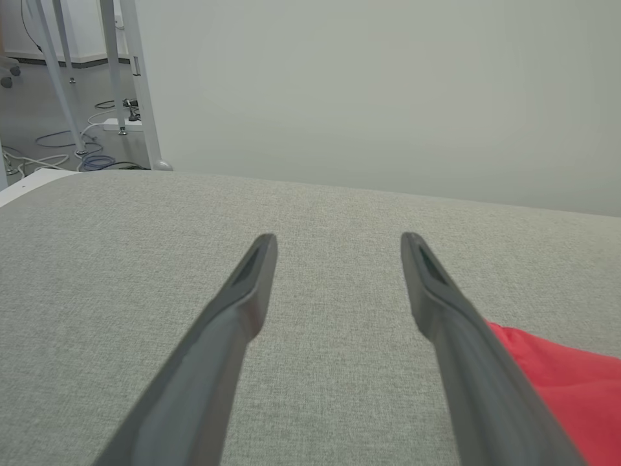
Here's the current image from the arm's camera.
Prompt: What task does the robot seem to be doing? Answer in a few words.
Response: Possibly handling a cloth

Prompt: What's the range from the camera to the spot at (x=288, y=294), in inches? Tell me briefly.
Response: 10.3 inches from the camera.

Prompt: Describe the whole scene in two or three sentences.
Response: Two grey gripper fingers reach out over a flat surface with a speckled grey covering, and a bright red piece of cloth lies at the lower right. A plain pale panel stands behind the surface. At the upper left, metal legs and loose cables can be seen on a grey floor.

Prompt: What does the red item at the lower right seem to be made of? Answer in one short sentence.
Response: It seems to be made of soft fabric.

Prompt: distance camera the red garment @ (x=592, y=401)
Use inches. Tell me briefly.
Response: Roughly 6.9 inches from the viewpoint.

